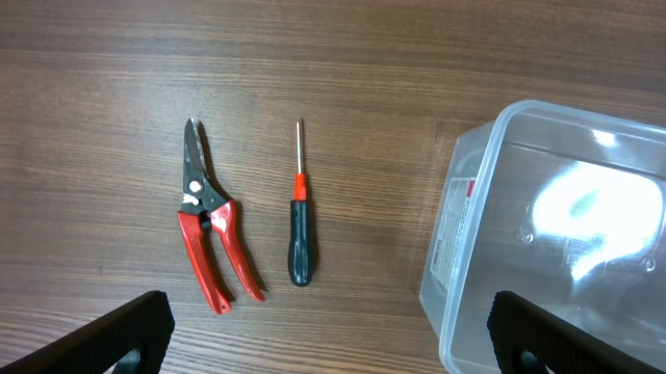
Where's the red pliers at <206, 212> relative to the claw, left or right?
left
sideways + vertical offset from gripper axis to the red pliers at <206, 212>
left by 11 cm, down by 8 cm
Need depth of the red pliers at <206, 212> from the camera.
approximately 30 cm
